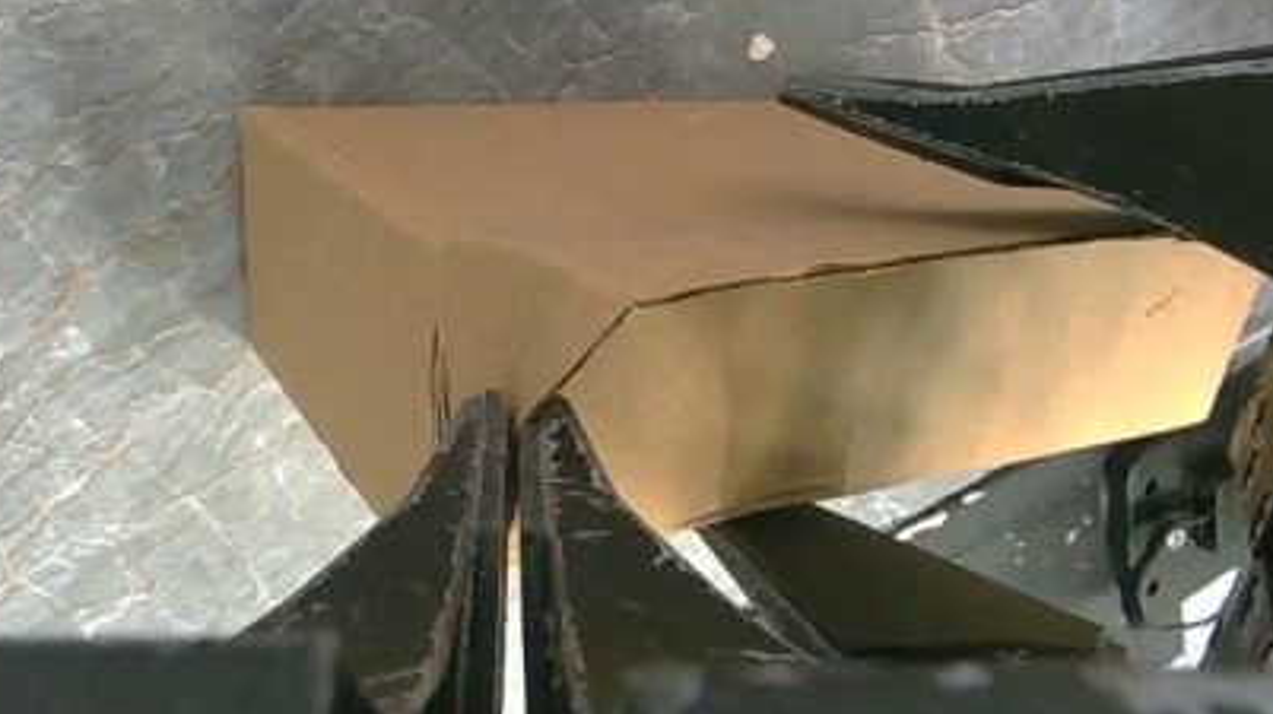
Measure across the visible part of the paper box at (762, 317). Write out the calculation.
True size ≈ 17.0 cm
Endpoints: (249, 317), (1242, 317)
Apparent size = 1242 − 249 = 993 px
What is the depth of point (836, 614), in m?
0.173
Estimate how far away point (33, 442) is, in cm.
24.2
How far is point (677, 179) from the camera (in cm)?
20.7
